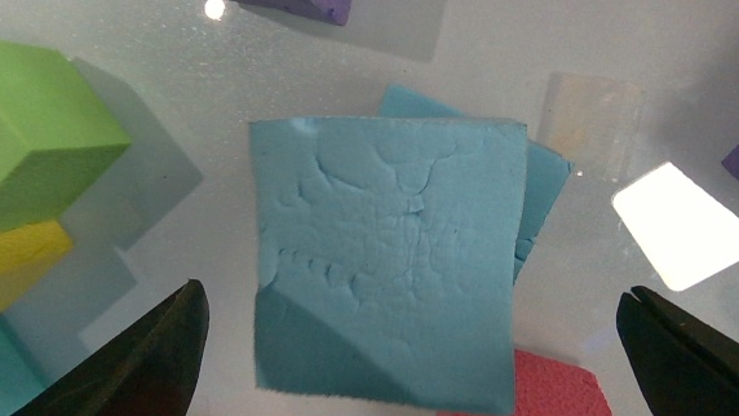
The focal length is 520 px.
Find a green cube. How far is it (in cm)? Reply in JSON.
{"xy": [34, 135], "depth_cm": 19.3}
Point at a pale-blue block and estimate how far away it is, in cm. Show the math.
Location: (390, 217)
Opposite edges: (379, 399), (389, 119)
Span in pixels = √((389 - 379)² + (399 - 119)²) = 280 px
Real span ≈ 5.9 cm
Depth = focal length × real span / span in pixels = 520 × 5.9 / 280 = 11.0 cm
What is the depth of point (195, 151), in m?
0.242
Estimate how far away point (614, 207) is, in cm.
20.9
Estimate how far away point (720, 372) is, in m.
0.076
